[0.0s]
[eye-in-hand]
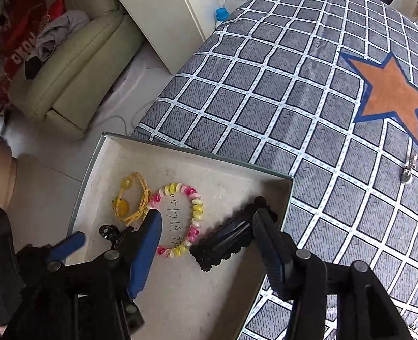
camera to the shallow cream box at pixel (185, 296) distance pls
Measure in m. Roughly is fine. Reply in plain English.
That's 0.17 metres.

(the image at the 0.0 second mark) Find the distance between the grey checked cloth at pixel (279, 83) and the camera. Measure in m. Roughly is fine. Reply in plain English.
It's 0.21 metres away.

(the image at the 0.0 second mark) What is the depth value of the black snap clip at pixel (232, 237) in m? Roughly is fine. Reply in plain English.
0.17 metres.

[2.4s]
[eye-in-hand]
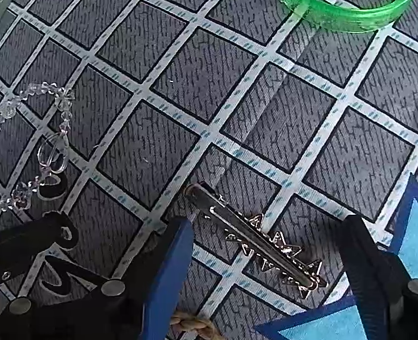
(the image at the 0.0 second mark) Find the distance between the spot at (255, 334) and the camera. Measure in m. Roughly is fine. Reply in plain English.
The camera is 0.15 metres from the spot at (255, 334).

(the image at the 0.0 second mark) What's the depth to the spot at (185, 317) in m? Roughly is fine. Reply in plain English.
Somewhere near 0.17 metres.

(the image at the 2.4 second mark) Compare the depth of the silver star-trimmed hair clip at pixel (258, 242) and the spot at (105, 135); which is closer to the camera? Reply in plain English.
Should be the silver star-trimmed hair clip at pixel (258, 242).

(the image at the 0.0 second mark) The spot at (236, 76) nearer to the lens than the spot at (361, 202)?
No

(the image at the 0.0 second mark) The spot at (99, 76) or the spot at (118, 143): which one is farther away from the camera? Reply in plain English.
The spot at (99, 76).

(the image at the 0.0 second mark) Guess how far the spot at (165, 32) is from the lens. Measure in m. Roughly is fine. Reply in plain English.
Around 0.71 metres.

